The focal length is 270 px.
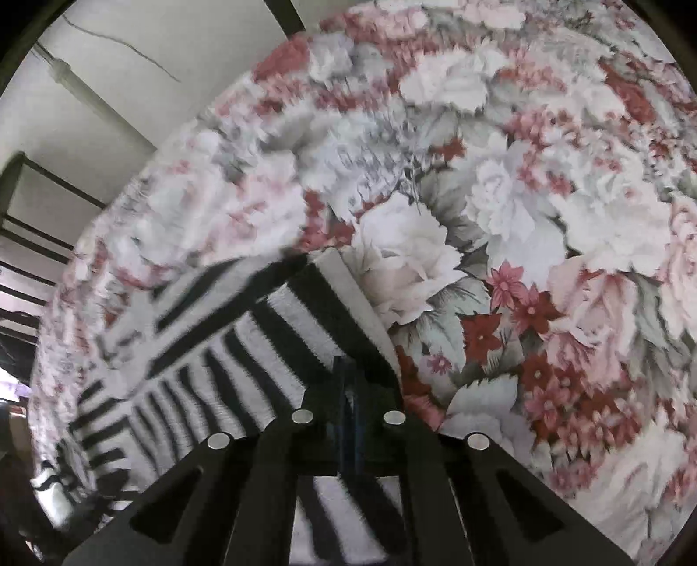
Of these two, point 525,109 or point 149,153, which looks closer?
point 525,109

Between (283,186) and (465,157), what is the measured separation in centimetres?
11.5

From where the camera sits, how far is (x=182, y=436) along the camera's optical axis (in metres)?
0.14

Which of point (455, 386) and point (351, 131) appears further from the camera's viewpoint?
point (351, 131)

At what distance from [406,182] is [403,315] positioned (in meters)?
0.07

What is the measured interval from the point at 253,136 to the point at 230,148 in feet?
0.06

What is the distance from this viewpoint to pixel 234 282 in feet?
0.50

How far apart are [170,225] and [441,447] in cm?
22.9

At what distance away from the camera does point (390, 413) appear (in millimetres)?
77

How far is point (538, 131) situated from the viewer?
0.12 meters

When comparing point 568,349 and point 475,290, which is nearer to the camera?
point 568,349

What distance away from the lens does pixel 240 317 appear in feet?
0.47

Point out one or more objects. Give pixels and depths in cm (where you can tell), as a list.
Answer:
- floral bedspread (524,218): 11.0 cm
- sweater (278,331): 13.0 cm
- pale wall (129,95)

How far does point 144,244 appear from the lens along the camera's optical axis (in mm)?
186

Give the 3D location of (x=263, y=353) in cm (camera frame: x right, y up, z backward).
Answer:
(-4.4, -3.6, -13.2)

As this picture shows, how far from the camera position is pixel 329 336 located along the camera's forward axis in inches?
4.72

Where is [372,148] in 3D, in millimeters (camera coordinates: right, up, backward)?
(14, 82, -150)

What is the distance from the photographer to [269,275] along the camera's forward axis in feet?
0.47
